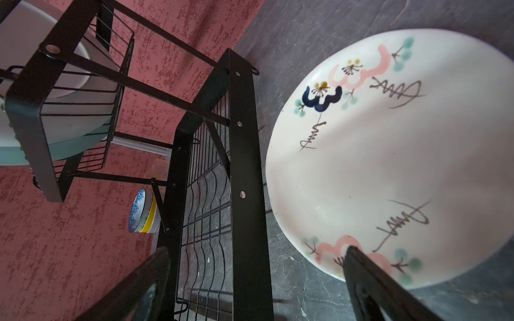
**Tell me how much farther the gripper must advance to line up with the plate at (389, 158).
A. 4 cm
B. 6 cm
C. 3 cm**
B.

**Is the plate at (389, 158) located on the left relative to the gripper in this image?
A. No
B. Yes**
A.

